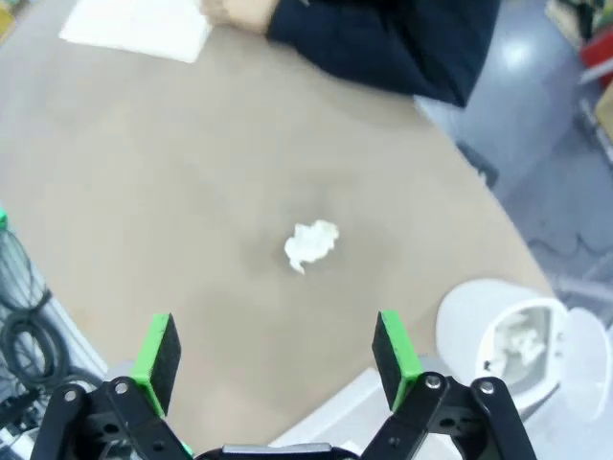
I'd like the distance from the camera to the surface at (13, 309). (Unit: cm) 58
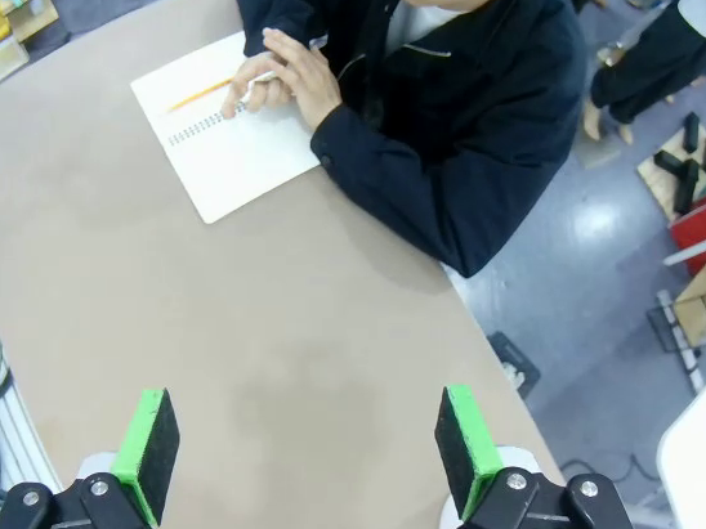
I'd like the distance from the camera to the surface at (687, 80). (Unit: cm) 135
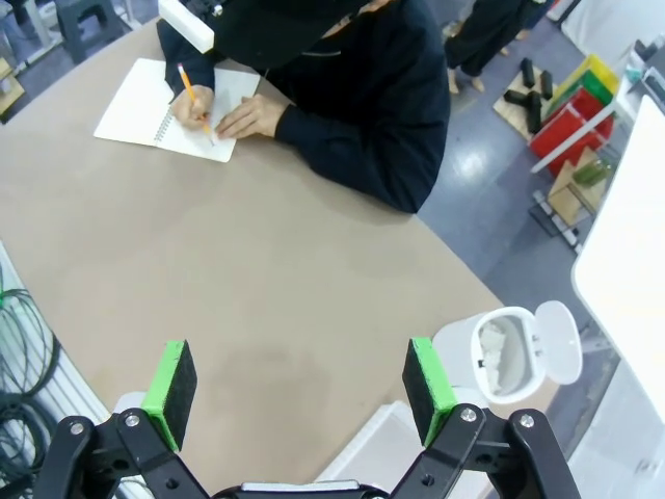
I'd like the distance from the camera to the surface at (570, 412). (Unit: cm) 157
